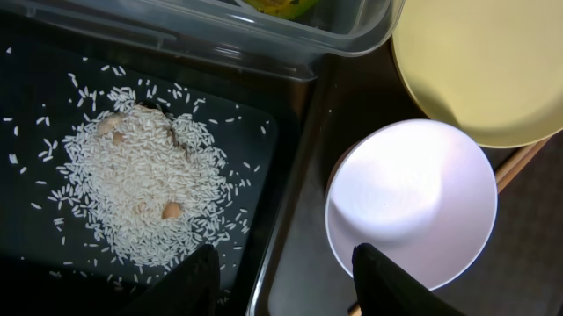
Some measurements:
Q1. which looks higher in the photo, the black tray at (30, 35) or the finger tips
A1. the black tray at (30, 35)

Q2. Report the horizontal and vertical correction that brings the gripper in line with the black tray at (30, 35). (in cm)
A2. 16.9 cm left; 6.3 cm up

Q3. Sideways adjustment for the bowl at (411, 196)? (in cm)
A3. 10.5 cm right

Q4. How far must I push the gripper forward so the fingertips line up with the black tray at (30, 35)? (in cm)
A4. ~13.6 cm

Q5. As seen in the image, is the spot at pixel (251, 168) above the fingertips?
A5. yes

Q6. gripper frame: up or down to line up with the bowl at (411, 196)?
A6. down

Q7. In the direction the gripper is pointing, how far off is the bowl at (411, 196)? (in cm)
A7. ~12.6 cm

